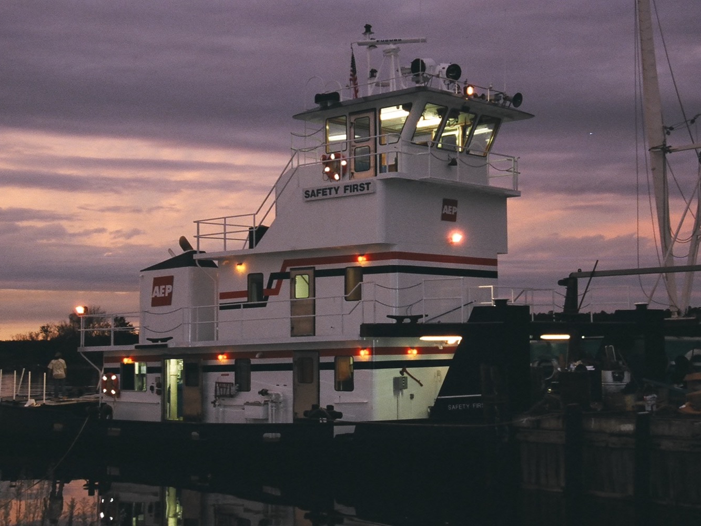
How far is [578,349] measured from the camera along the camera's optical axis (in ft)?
55.0

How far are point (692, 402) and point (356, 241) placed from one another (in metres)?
6.73

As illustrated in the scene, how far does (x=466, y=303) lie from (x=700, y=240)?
52.2 feet

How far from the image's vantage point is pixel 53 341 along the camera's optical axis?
2873 inches

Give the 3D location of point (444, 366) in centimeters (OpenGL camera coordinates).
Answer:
(185, -206, -1788)

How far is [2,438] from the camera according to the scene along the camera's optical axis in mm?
22371

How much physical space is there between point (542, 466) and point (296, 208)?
7.20 m

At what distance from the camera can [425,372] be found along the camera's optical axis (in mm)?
17611

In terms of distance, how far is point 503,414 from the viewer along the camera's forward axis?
1566cm

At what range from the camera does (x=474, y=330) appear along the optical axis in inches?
651

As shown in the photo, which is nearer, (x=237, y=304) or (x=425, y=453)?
(x=425, y=453)

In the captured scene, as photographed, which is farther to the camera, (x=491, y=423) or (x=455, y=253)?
(x=455, y=253)

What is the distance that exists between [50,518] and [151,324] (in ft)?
31.6

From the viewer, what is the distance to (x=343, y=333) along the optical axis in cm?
1762

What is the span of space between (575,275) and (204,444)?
27.7 feet

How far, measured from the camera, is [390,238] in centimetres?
1749

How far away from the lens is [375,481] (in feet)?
55.1

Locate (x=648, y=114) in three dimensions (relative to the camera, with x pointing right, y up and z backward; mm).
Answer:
(10776, 5360, -32781)

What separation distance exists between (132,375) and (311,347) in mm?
5784

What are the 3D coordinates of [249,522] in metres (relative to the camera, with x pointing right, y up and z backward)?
(-1.76, -4.53, -15.73)

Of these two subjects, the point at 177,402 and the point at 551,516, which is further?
the point at 177,402
